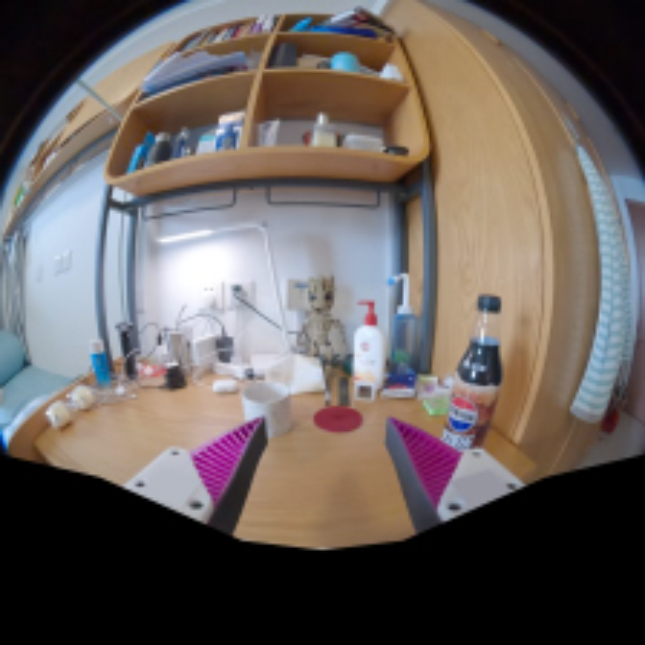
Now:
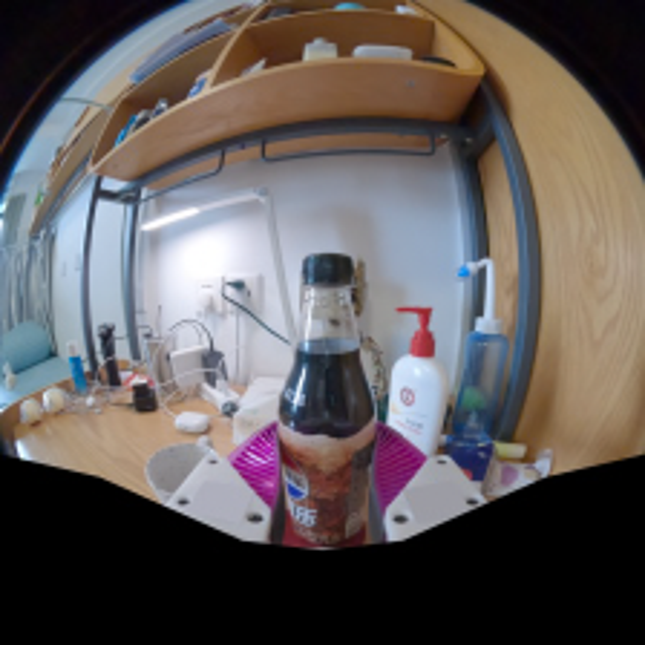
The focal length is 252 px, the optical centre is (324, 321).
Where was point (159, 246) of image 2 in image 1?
[159, 254]
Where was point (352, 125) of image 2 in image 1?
[329, 184]
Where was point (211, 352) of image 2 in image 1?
[223, 337]
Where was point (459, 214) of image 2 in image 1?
[389, 240]
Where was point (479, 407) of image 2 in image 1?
[404, 359]
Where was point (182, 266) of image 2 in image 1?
[185, 273]
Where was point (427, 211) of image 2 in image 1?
[368, 239]
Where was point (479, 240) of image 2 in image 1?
[401, 258]
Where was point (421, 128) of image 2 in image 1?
[373, 188]
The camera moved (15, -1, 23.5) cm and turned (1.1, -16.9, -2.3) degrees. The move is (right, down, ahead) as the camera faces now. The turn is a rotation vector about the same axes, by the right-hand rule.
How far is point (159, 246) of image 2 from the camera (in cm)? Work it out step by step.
Same point in image 1: (159, 254)
Lens distortion: too large to triangulate
Depth ≈ 56.1 cm
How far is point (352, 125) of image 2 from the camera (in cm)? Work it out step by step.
Same point in image 1: (329, 184)
Lens distortion: too large to triangulate
Depth ≈ 32.2 cm
